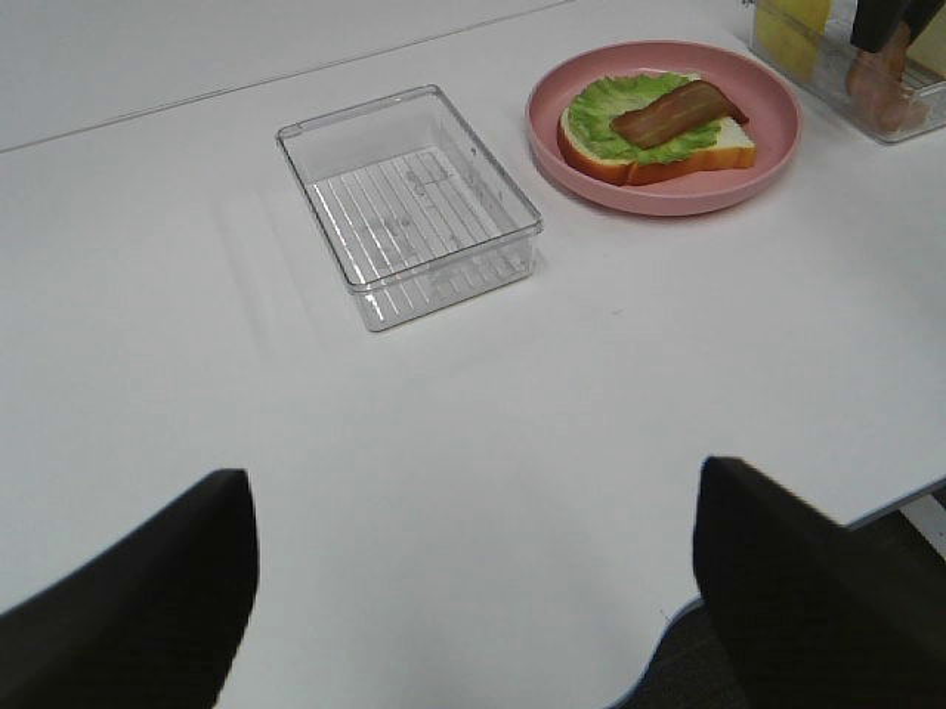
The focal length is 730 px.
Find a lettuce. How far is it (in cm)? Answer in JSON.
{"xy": [609, 96], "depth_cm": 59.2}
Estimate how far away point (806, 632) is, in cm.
8.7
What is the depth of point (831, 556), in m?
0.09
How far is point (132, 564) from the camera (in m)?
0.09
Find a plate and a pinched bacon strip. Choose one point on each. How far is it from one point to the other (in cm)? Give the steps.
Plate: at (754, 87), depth ≈ 60.0 cm
Pinched bacon strip: at (695, 104), depth ≈ 56.2 cm
Offset across the image ≈ 6.4 cm
Depth offset = 60.0 − 56.2 = 3.8 cm
Straight-line distance = √(offset across the image² + depth offset²) = √(6.4² + 3.8²) = 7.4 cm
